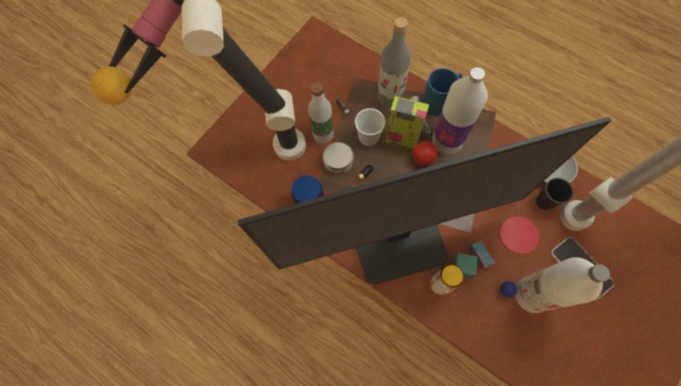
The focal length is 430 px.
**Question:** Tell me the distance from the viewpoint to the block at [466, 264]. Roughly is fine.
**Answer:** Maybe 1044 millimetres.

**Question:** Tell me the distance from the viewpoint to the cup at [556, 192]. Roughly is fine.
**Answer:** Maybe 1118 millimetres.

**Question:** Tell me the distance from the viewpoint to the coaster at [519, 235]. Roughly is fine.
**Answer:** Maybe 1110 millimetres.

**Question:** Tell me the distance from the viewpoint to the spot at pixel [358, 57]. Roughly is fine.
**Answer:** Maybe 1320 millimetres.

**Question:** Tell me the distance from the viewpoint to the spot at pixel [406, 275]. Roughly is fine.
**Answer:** Maybe 1079 millimetres.

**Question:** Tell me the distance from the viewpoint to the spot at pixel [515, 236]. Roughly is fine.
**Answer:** Maybe 1109 millimetres.

